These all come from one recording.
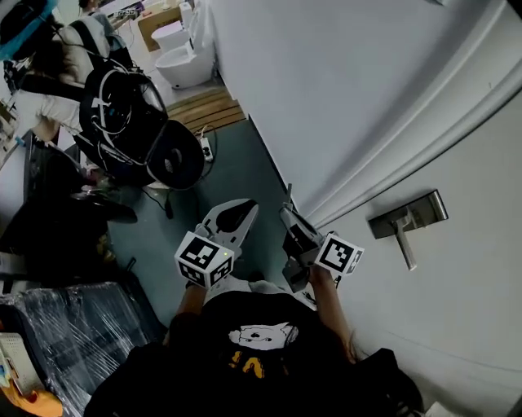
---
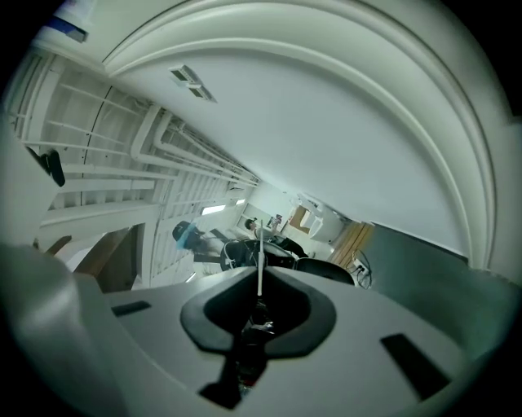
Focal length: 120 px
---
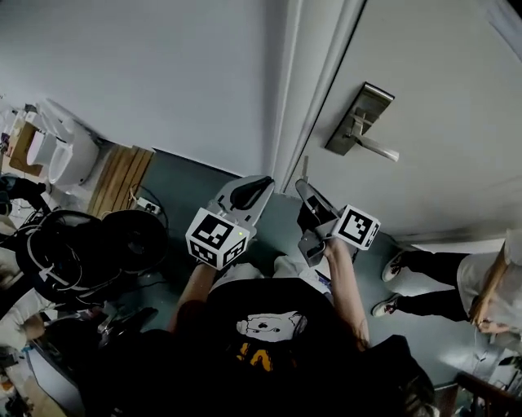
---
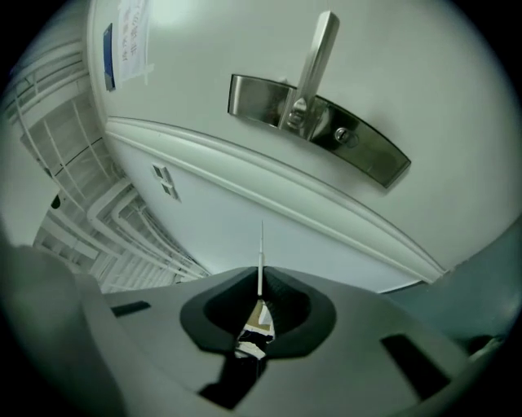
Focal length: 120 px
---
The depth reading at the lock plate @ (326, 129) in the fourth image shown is 0.15 m.
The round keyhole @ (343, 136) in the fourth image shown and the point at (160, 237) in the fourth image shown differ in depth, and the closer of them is the round keyhole @ (343, 136) in the fourth image shown.
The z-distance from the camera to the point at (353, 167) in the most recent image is 0.18 m.
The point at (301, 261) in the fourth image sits 0.52 m from the camera.
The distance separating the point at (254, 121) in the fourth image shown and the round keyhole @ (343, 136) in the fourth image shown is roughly 0.15 m.
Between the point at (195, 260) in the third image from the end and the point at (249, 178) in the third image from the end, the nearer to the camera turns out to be the point at (195, 260) in the third image from the end.
